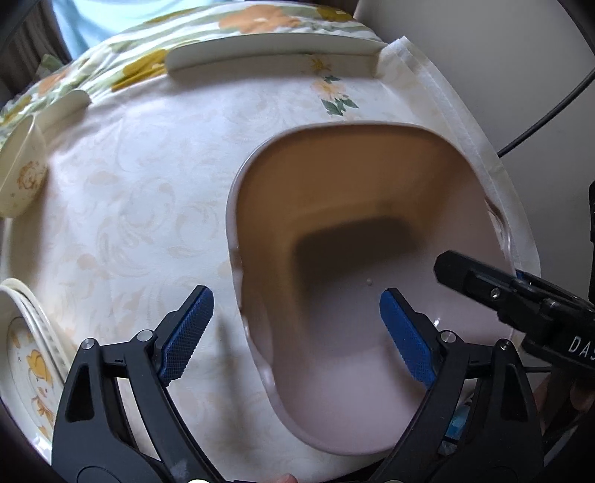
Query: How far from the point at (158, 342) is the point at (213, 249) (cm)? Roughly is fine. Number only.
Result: 9
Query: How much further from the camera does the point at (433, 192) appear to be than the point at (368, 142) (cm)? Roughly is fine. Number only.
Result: 3
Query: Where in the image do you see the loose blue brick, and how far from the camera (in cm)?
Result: loose blue brick not visible
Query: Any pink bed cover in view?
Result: no
